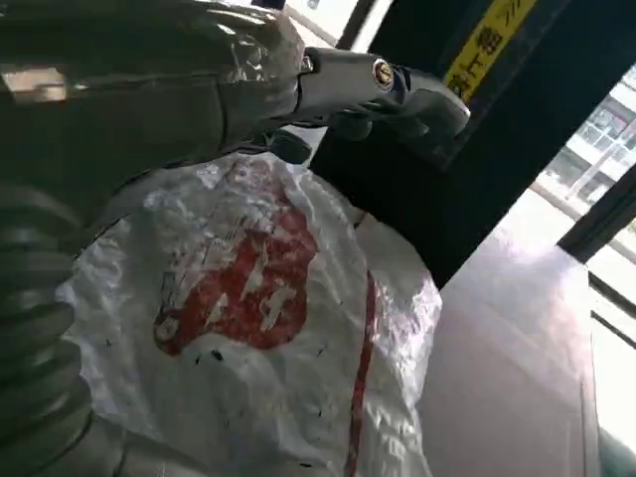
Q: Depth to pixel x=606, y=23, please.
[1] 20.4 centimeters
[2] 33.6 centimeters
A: [1]
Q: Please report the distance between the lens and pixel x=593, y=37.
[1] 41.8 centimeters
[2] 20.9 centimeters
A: [2]
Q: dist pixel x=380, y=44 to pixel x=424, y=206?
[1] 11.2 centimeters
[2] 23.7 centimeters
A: [1]
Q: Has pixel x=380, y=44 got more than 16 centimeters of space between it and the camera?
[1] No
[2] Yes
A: [2]
